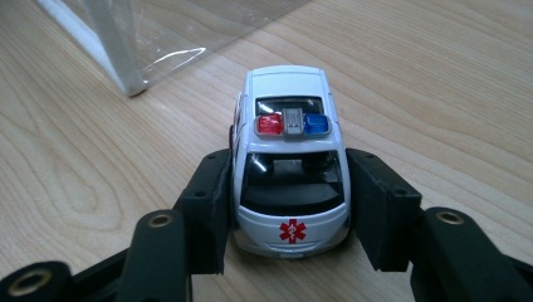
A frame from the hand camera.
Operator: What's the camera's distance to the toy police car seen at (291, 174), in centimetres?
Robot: About 8.0 cm from the camera.
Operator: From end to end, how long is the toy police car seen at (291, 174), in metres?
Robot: It comes to about 0.061 m.
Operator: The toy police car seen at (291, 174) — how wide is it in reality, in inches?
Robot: I'd estimate 1.3 in.
